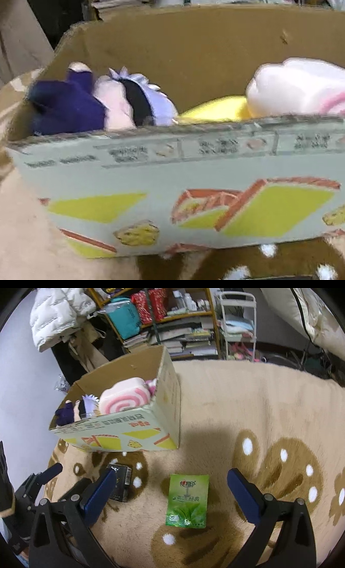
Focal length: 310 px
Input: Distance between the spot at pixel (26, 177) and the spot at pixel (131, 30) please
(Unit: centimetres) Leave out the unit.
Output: 15
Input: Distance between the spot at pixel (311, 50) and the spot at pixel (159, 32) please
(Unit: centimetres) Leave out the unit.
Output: 13
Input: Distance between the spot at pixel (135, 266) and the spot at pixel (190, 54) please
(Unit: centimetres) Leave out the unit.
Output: 17
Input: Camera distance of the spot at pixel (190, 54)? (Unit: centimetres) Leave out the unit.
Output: 25
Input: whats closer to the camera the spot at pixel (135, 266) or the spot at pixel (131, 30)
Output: spot at pixel (135, 266)
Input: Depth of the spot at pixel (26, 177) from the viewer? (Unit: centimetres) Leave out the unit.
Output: 14
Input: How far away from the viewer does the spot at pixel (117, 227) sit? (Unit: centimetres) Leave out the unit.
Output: 17
